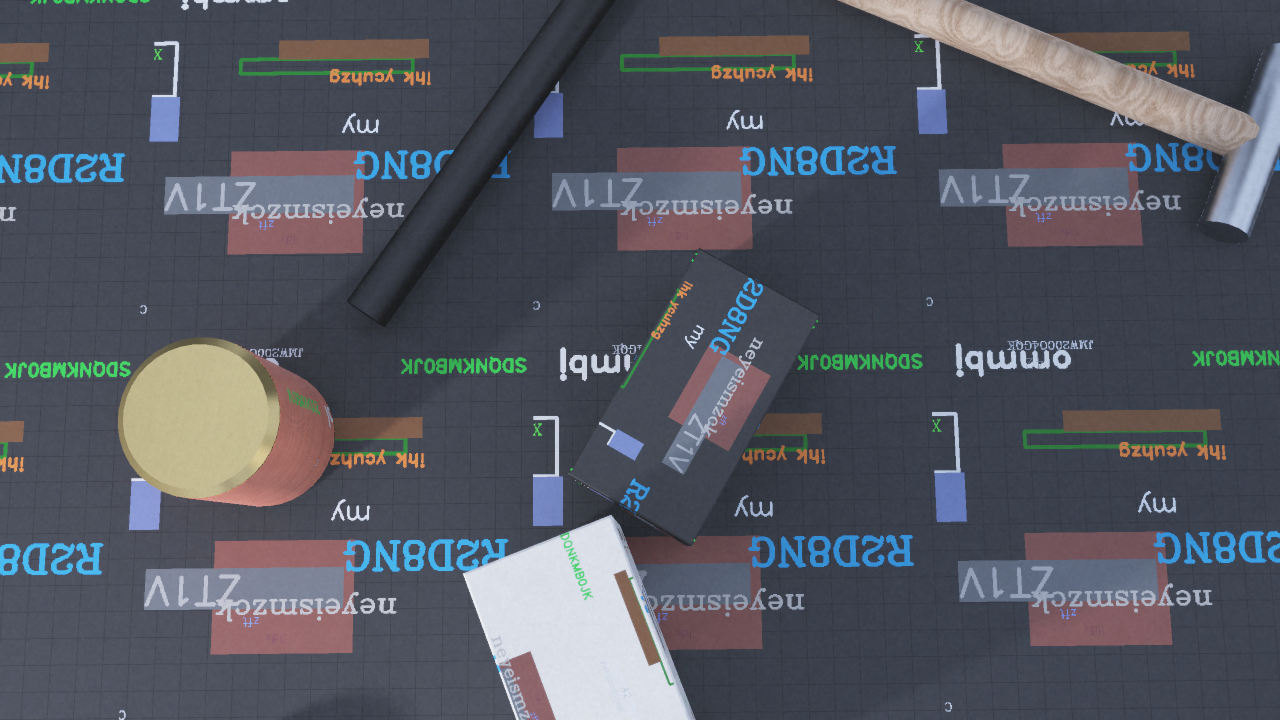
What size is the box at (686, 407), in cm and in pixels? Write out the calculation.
True size ≈ 12.9 cm
Edges: (628, 512), (758, 281)
Size in the image = sqrt((758 - 628)^2 + (512 - 281)^2) = 265 px
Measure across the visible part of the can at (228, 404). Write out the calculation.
True size ≈ 7.2 cm
Edges: (216, 501), (236, 344)
Size in the image = sqrt((236 - 216)^2 + (501 - 344)^2) = 158 px
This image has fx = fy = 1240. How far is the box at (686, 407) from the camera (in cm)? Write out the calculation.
Distance = focal length * true size / size in the image = 1240 * 12.9 / 265 = 60.4 cm
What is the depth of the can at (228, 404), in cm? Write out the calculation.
Distance = focal length * true size / size in the image = 1240 * 7.2 / 158 = 56.5 cm
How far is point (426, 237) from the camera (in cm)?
66.1
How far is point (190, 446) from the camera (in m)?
0.56
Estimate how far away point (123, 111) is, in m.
0.70
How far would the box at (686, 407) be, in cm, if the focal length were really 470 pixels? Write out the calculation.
Distance = focal length * true size / size in the image = 470 * 12.9 / 265 = 22.9 cm
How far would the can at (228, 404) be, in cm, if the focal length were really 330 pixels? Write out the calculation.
Distance = focal length * true size / size in the image = 330 * 7.2 / 158 = 15.0 cm
